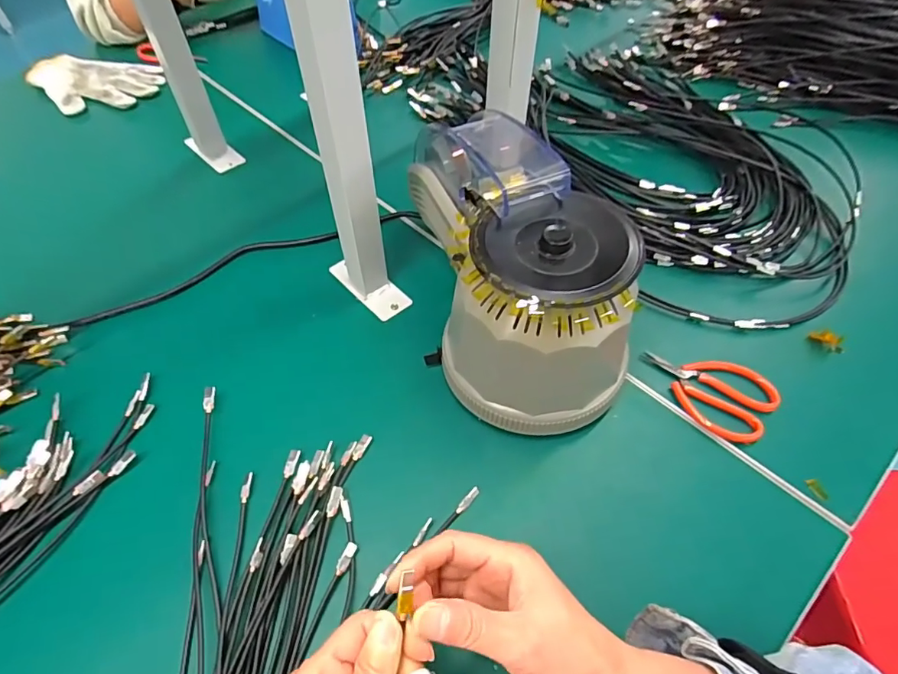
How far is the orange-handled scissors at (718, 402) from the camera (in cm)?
43.4
